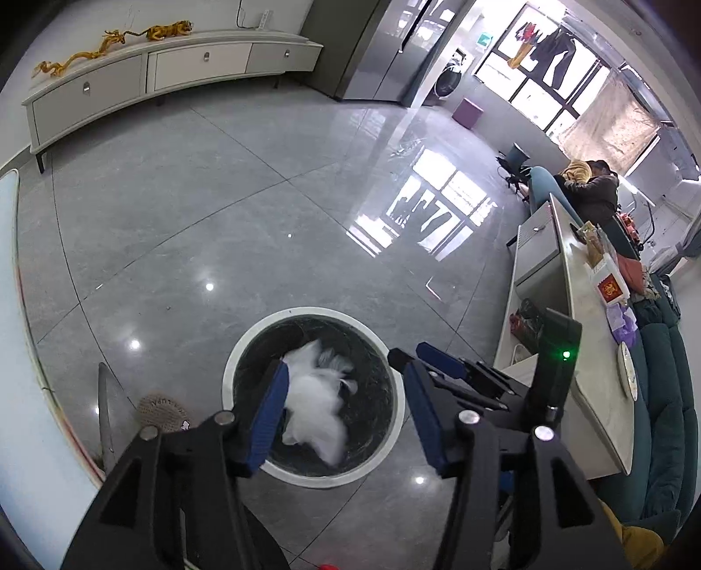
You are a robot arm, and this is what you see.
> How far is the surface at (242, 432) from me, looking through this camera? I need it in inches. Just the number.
3.1
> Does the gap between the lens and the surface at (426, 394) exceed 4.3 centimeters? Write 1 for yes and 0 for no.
1
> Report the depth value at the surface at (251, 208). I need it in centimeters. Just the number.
79.0
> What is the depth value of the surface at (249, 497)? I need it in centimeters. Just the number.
41.7
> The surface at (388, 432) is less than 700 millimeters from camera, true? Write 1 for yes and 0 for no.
1
